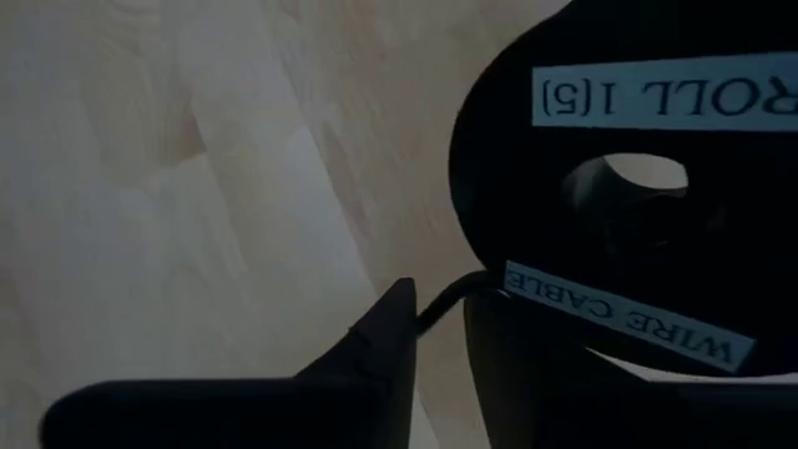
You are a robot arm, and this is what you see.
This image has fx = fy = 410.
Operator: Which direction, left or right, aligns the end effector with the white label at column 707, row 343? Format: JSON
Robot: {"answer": "right"}
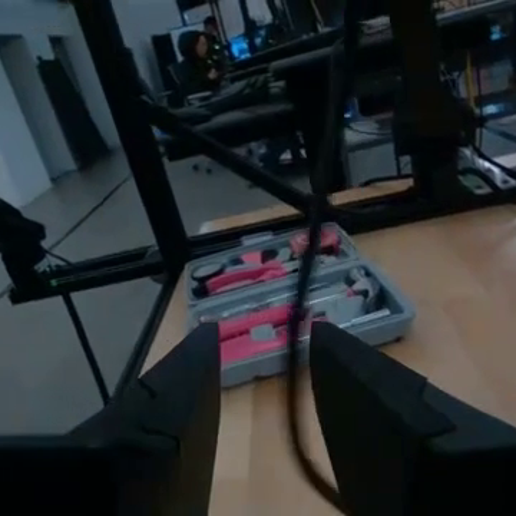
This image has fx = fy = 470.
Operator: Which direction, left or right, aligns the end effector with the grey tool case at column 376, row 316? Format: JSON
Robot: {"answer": "right"}
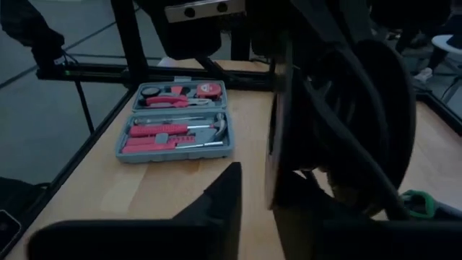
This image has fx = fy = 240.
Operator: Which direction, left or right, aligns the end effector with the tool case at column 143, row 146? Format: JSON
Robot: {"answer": "left"}
